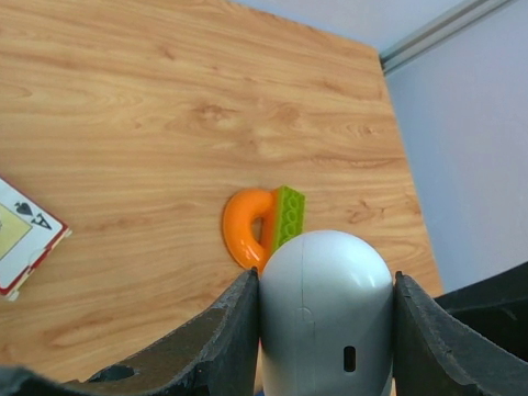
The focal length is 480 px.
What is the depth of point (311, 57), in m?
0.65
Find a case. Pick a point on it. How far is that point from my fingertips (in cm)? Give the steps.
Where the fingertips would meet: at (329, 283), depth ~ 14.9 cm
Case: at (326, 323), depth ~ 12.6 cm
Ahead = object depth - fingertip depth = 12.6 - 14.9 = -2.3 cm
Right of the fingertips ~ 0.0 cm
Down from the fingertips ~ 0.8 cm
Total distance = sqrt(ahead**2 + right**2 + down**2) = sqrt((-2.3)**2 + 0.0**2 + 0.8**2) = 2.4 cm
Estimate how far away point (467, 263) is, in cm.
77.7
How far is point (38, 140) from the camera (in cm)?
37.2
